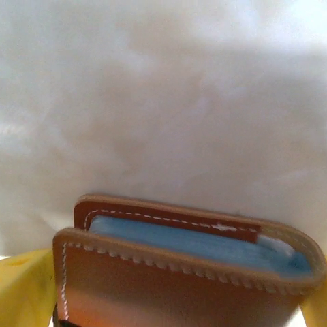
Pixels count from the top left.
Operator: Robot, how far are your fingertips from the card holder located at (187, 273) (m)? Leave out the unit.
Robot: 0.023
